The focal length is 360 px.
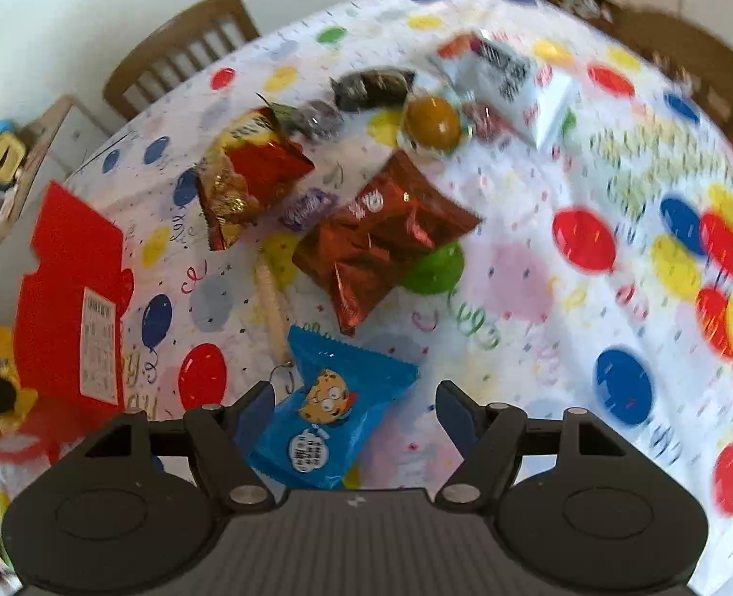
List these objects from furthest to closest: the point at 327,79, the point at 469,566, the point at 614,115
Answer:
the point at 327,79
the point at 614,115
the point at 469,566

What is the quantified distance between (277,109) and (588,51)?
321mm

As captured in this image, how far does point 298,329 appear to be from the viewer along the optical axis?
185mm

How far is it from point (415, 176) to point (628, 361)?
15.8 centimetres

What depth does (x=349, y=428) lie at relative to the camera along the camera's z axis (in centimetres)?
16.0

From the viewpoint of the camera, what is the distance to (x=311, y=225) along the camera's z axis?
24.0 cm

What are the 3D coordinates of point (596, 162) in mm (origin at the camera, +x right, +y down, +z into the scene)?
(161, -94, 201)

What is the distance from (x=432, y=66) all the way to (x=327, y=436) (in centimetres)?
31.7

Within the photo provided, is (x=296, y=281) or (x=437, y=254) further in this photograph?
(x=296, y=281)

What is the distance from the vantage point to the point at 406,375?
0.547 feet

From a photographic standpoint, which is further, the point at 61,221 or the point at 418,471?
the point at 61,221

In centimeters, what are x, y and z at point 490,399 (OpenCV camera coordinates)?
(6.4, 5.1, 17.2)

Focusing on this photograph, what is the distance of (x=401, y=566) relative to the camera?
4.0 cm

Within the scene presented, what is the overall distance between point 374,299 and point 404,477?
0.094 metres

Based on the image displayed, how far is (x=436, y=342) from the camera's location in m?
0.190

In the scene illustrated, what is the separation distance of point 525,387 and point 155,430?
16.5 cm

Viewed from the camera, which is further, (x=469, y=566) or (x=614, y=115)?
(x=614, y=115)

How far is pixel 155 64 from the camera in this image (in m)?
0.705

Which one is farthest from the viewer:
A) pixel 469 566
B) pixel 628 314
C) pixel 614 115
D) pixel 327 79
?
pixel 327 79

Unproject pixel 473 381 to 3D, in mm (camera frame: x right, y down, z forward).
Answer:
(55, 43, 178)

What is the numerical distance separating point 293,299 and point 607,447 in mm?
193

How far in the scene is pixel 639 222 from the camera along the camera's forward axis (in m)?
0.179

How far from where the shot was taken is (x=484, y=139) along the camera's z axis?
9.14 inches
